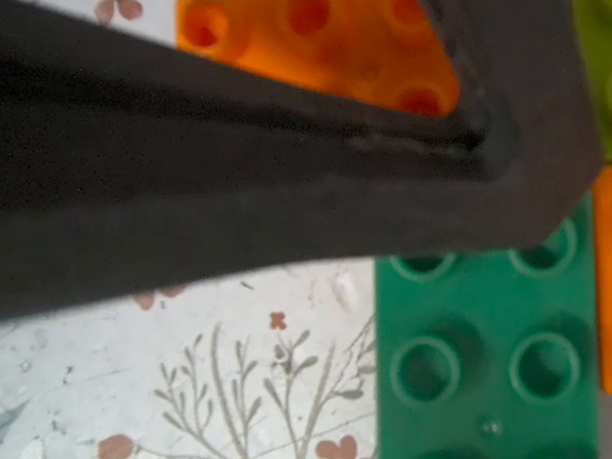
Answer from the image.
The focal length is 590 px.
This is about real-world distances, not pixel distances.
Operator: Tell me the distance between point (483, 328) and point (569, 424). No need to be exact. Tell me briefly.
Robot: The estimated distance from point (569, 424) to point (483, 328) is 18 mm.
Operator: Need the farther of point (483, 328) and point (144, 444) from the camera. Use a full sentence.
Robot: Out of point (483, 328) and point (144, 444), the one further from the camera is point (144, 444).
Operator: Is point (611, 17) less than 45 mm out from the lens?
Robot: Nope
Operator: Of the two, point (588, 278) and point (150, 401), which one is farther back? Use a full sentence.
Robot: Of point (588, 278) and point (150, 401), the one farther from the camera is point (150, 401).
